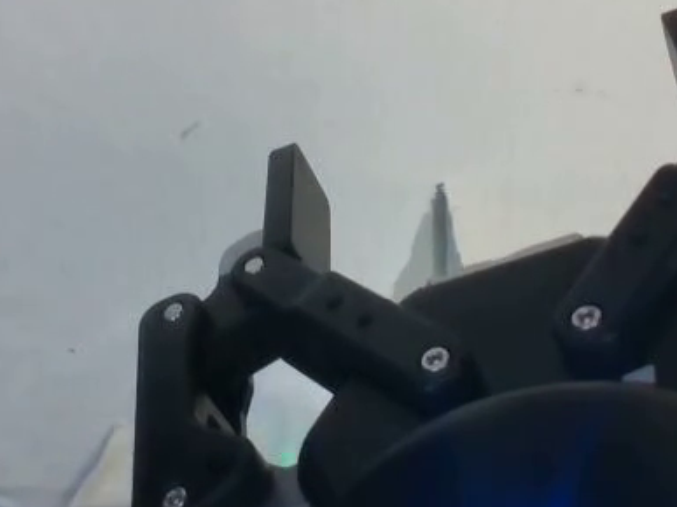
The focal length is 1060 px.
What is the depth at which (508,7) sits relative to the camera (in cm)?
57.1

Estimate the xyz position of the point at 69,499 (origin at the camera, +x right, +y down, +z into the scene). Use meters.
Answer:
(-0.218, 0.199, 0.870)

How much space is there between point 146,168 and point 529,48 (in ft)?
0.774

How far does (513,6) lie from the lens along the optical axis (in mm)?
570

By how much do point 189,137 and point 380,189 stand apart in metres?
0.121

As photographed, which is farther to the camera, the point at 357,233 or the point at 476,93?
the point at 357,233

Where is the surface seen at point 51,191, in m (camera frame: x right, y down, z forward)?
(-0.174, -0.038, 0.650)

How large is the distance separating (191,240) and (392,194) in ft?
0.436

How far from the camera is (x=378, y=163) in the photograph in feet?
2.109

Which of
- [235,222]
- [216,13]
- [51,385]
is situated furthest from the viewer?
[51,385]

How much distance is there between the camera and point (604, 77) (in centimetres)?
60.5

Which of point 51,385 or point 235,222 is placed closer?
point 235,222

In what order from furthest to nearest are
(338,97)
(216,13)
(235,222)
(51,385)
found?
(51,385) → (235,222) → (338,97) → (216,13)

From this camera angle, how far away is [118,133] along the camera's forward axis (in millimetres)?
621

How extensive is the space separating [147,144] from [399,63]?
0.511 ft

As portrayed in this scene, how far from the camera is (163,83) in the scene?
0.598 meters

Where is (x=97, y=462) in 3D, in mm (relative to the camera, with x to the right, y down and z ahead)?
(-189, 164, 841)

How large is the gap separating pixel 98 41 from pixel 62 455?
15.18 inches

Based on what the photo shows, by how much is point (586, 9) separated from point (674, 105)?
0.090 metres

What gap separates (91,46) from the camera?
0.579 meters

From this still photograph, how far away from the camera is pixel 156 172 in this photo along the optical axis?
0.642 metres

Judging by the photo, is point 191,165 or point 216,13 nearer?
point 216,13

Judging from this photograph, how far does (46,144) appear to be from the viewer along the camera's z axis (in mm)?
625
